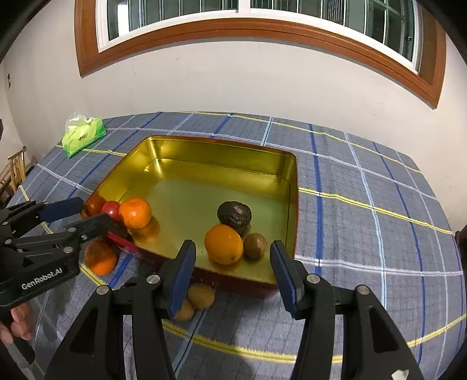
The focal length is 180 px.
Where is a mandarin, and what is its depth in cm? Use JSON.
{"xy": [100, 257], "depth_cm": 14.4}
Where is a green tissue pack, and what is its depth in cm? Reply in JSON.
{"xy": [85, 136], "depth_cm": 34.5}
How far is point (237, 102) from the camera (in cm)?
53.3
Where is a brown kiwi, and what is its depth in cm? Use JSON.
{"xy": [254, 246], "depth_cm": 16.9}
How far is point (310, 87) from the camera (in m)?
0.44
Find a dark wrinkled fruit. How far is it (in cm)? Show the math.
Pixel: (234, 214)
Edge pixels: (220, 204), (249, 225)
Span in pixels = √((249 − 220)² + (225 − 204)²) = 36 px
Physical span ≈ 3.8 cm
Depth = focal length × physical span / span in pixels = 180 × 3.8 / 36 = 19.0 cm
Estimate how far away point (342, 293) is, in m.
0.06
